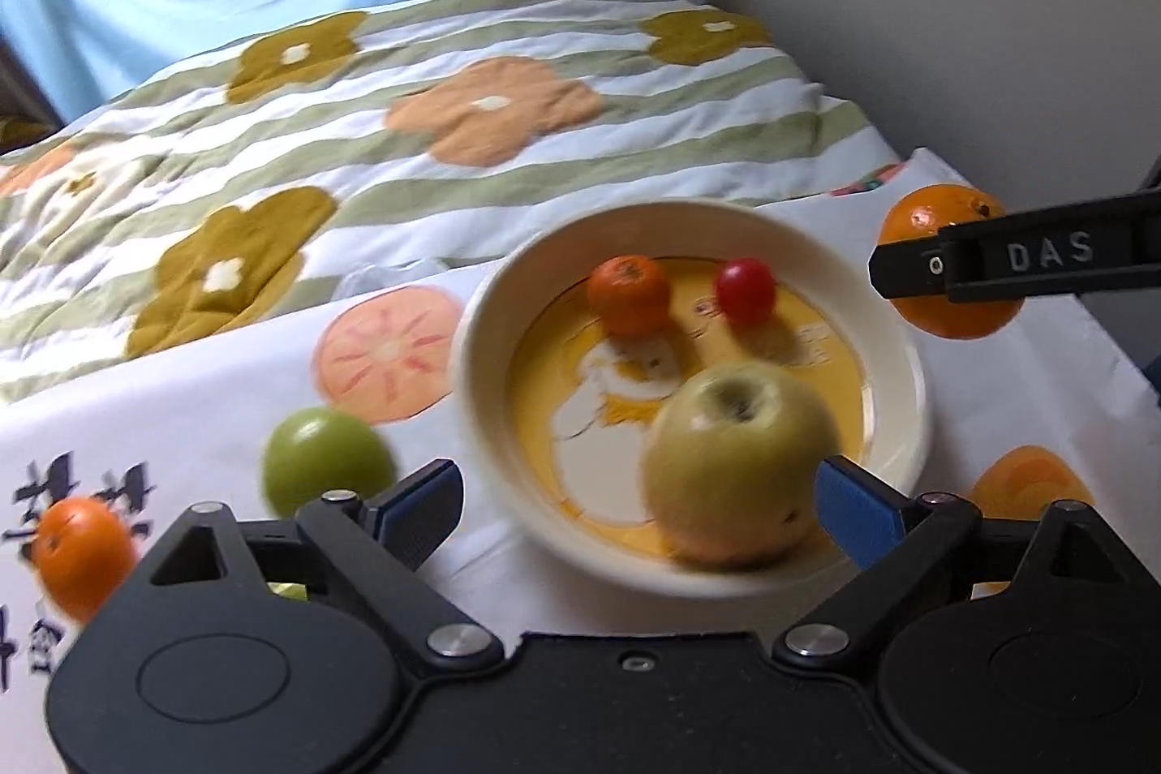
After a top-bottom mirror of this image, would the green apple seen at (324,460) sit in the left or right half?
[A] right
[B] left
B
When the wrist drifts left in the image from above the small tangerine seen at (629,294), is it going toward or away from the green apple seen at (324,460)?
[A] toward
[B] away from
A
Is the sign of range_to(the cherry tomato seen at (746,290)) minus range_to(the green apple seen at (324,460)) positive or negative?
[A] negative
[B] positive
B
